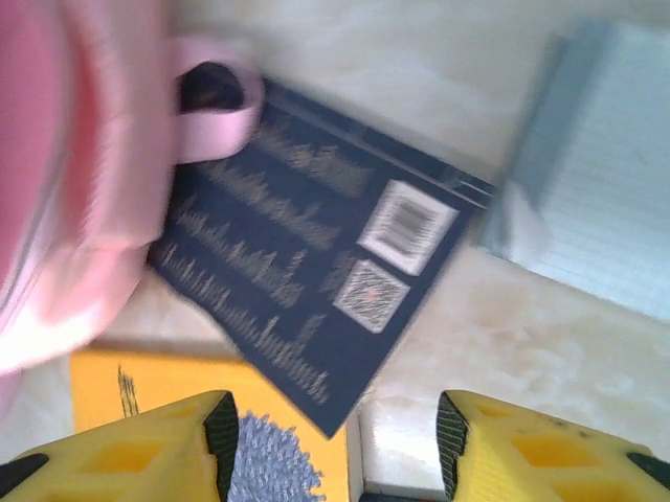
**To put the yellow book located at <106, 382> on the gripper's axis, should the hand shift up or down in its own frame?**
down

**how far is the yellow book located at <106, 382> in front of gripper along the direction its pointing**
around 14 centimeters

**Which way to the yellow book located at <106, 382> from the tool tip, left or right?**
left

